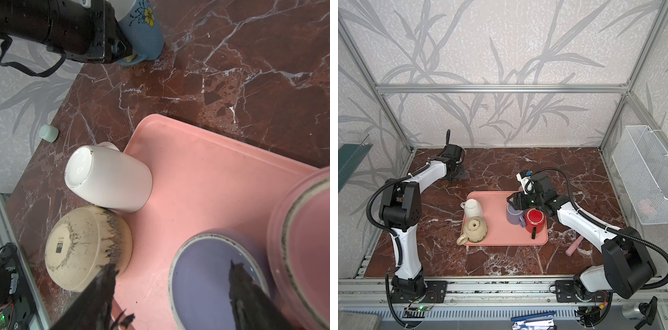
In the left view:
(1) In this picture, how far from the camera is the spot at pixel (x=235, y=280)? Round it.
Solution: 9 cm
(2) Estimate the distance between the camera and the spot at pixel (x=256, y=210). Round it.
Solution: 21 cm
(3) In terms of distance from the camera, does the spot at pixel (x=222, y=196) exceed the blue mug at (x=143, y=31)?
Solution: no
(4) Figure out the depth difference between the spot at pixel (x=43, y=126) and the closer spot at pixel (x=186, y=211)
Round it.
Solution: 26 cm
(5) depth from camera for the spot at pixel (x=31, y=194)
Round it.
Solution: 49 cm
(6) Work out how far the spot at pixel (x=136, y=316) is from the camera's viewpoint. Round it.
Solution: 24 cm
(7) what is distance between the spot at pixel (x=136, y=316) and the blue mug at (x=143, y=31)
Round it.
Solution: 42 cm
